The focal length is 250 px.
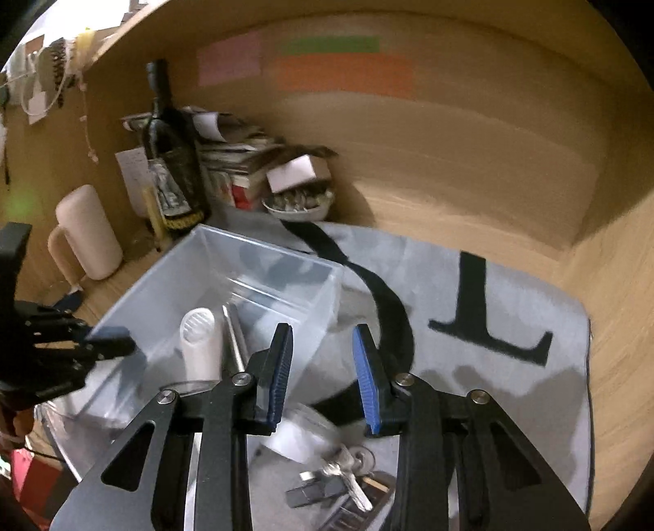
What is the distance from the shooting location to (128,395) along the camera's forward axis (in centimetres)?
17.5

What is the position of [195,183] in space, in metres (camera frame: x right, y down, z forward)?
(-0.171, -0.120, 0.300)

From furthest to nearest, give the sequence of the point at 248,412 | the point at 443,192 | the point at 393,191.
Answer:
the point at 393,191
the point at 443,192
the point at 248,412

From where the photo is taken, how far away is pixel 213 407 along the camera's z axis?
0.202 feet

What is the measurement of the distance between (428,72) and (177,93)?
18.99 inches

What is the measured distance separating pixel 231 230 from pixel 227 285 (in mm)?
117

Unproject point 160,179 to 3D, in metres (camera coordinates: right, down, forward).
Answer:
(-0.208, -0.120, 0.265)

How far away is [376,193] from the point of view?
37.9cm

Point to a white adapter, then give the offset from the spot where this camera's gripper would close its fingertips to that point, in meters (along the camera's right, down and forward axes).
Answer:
(299, 437), offset (-0.015, 0.072, 0.010)

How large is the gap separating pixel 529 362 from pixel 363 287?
0.219 m

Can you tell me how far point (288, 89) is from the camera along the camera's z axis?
0.317 meters

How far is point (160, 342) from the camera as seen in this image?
22.1 cm

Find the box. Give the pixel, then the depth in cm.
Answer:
(262, 270), 24.5 cm

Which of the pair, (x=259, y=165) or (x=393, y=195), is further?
(x=393, y=195)

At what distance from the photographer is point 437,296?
0.271 meters

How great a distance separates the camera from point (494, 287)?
0.271m

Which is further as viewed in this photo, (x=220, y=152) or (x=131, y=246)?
(x=131, y=246)

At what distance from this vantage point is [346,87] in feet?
0.945

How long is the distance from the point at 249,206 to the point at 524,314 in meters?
0.409
